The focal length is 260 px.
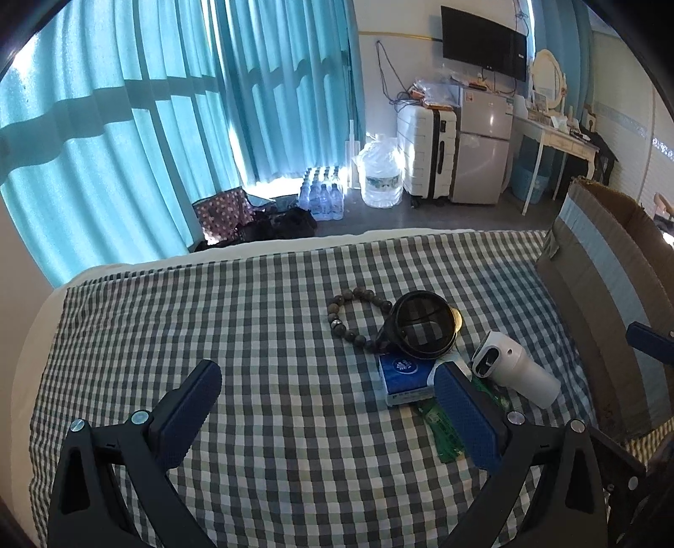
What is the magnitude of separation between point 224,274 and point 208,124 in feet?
4.841

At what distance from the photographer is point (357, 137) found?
1.594 metres

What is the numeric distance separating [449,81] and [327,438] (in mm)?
1873

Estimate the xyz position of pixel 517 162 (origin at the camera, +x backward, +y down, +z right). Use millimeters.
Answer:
(-1463, -1007, 1508)

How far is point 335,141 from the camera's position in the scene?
1.668 meters

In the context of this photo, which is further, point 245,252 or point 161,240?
point 161,240

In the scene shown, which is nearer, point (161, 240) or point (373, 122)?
point (161, 240)

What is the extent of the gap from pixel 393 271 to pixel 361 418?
16.9 centimetres

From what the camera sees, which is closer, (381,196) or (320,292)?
(320,292)

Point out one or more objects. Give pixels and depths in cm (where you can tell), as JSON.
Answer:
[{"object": "bead bracelet", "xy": [352, 318]}, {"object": "suitcase", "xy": [428, 158], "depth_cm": 129.7}, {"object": "small fridge", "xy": [482, 165], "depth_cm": 128.7}]

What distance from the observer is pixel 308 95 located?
140.8cm

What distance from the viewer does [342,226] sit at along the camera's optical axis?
4.746 feet

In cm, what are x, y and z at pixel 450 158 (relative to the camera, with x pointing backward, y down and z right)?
(-128.0, -78.1, 73.6)

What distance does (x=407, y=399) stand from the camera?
0.607 feet

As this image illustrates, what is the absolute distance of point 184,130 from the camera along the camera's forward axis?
103.9 cm

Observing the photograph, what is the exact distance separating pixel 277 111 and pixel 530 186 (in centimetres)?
185.9

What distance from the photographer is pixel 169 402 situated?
70 millimetres

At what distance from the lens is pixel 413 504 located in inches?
5.68
